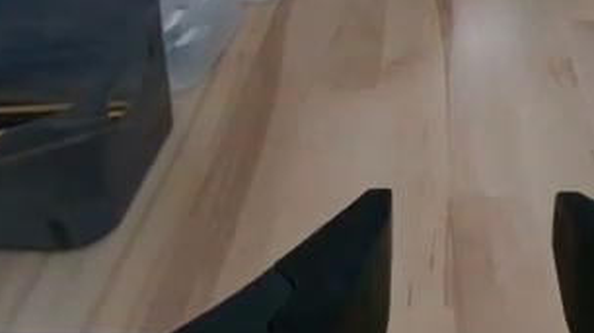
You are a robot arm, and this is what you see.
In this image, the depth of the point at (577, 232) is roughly 87 mm.
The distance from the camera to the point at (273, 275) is 76 mm.
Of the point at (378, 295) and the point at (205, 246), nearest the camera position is the point at (378, 295).
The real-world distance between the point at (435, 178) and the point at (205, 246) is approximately 128 mm.
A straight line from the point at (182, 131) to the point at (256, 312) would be 354 mm long.
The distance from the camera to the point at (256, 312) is 67 mm.
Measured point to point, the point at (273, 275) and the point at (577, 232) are 45 mm apart.
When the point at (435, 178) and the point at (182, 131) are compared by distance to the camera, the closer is the point at (435, 178).
